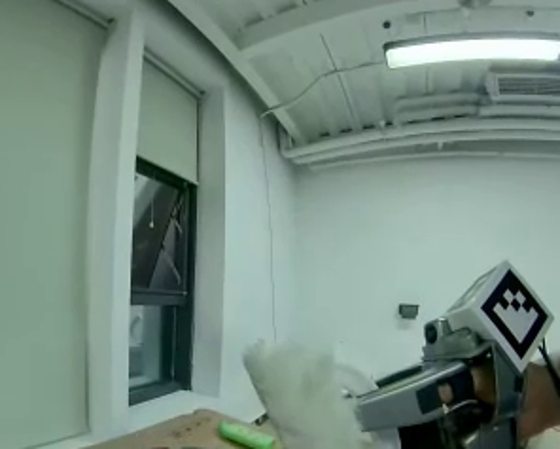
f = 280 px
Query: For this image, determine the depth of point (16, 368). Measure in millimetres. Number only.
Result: 603
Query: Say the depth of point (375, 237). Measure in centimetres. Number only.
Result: 296.6
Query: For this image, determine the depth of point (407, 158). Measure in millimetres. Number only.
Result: 3038
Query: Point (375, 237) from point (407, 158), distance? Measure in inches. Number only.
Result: 33.6
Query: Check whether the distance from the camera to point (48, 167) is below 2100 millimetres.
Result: yes
